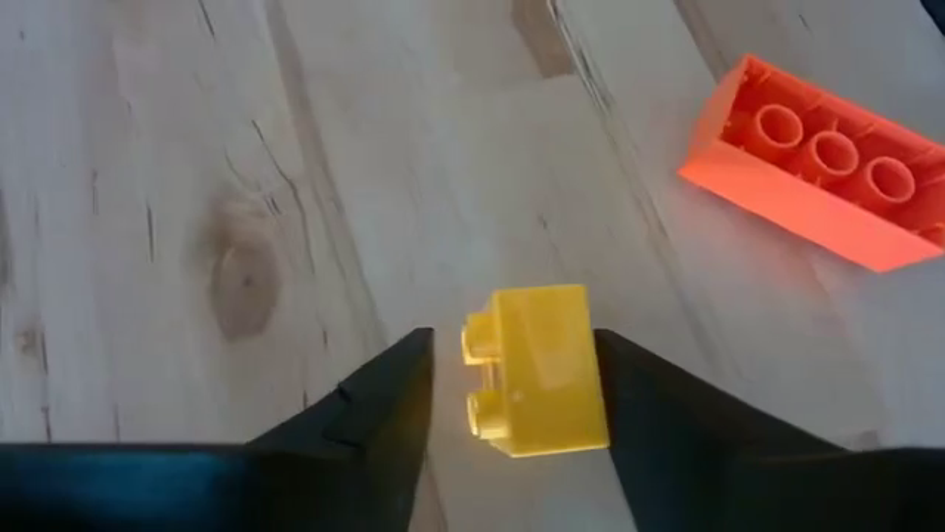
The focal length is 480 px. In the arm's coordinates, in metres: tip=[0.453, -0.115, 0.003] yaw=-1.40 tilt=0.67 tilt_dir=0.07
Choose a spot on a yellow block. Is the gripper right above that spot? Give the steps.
Yellow block: at (539, 367)
Going straight down, the gripper lands at: (520, 354)
Gap right in the image: about 0.001 m
Gap up in the image: about -0.005 m
Image right, in the arm's axes = (cos(yaw), sin(yaw)) = (cos(-1.40), sin(-1.40)) = (0.170, -0.985)
Image up, in the arm's axes = (-sin(yaw), cos(yaw)) = (0.985, 0.170)
Move = gap right * image right + gap up * image up = 0.001 * (0.170, -0.985) + (-0.005) * (0.985, 0.170) = (-0.005, -0.002) m
Goal = tip + move = (0.453, -0.115) + (-0.005, -0.002) = (0.448, -0.117) m
Distance to move = sqrt((-0.005)^2 + (-0.002)^2) = 0.005 m
Lined up (within 0.02 m)? 0.005 < 0.02, so yes
